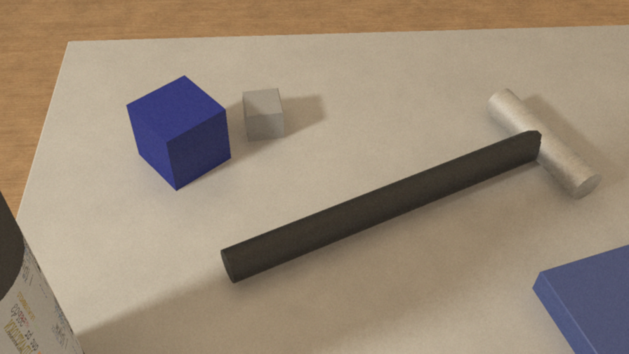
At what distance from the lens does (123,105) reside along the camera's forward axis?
57.9 centimetres

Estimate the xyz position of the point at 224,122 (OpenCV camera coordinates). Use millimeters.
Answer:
(-69, -42, 507)

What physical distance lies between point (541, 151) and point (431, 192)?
10.3cm

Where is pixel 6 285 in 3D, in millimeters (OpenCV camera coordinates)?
(-129, 45, 276)

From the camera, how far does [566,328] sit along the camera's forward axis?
42.8cm

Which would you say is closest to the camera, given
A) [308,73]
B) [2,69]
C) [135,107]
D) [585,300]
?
[585,300]

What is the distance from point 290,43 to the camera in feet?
2.11

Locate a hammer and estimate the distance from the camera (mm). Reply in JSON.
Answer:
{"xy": [422, 189], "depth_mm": 488}

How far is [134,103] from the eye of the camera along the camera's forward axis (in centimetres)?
50.1

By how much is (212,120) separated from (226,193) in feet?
0.19

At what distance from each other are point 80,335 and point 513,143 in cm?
34.6

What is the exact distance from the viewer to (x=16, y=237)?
28.4 cm

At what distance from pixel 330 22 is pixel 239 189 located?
1.44 meters

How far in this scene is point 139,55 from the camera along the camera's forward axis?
2.057ft

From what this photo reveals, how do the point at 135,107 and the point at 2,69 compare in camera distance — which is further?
the point at 2,69

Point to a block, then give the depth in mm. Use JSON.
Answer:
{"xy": [263, 114], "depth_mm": 531}

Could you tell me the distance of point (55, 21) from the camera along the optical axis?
6.094 feet

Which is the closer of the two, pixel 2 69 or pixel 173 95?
pixel 173 95

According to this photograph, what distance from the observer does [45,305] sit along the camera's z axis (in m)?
0.31
